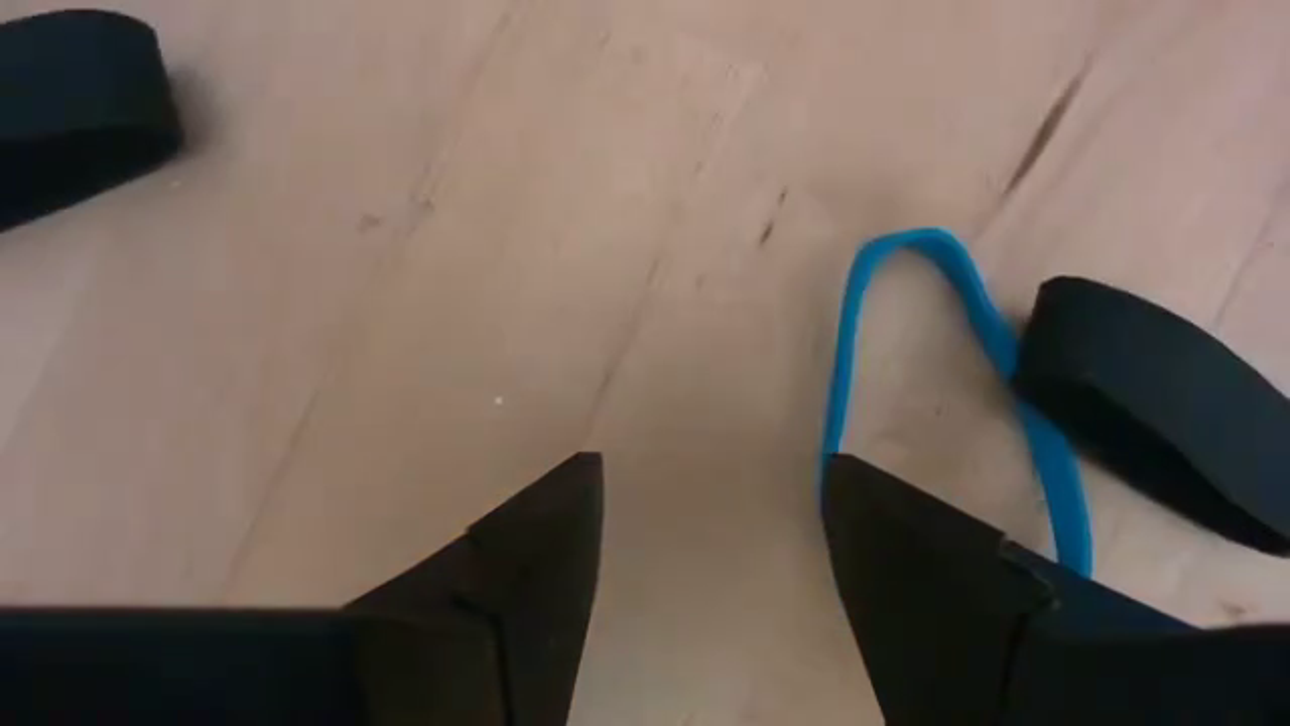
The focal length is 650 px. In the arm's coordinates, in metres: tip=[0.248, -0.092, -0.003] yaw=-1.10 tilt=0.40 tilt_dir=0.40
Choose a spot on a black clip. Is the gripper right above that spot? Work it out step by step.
Black clip: at (1168, 404)
Going straight down, the gripper lands at: (705, 477)
Error right in the image: about 0.071 m
Error up in the image: about 0.013 m
Image right, in the arm's axes = (cos(yaw), sin(yaw)) = (cos(-1.10), sin(-1.10)) = (0.454, -0.891)
Image up, in the arm's axes = (-sin(yaw), cos(yaw)) = (0.891, 0.454)
Move = error right * image right + error up * image up = 0.071 * (0.454, -0.891) + 0.013 * (0.891, 0.454) = (0.044, -0.057) m
Target = tip + move = (0.248, -0.092) + (0.044, -0.057) = (0.292, -0.149) m
Distance to move = sqrt(0.044^2 + (-0.057)^2) = 0.072 m
Lined up (within 0.02 m)? 0.072 >= 0.02, so no
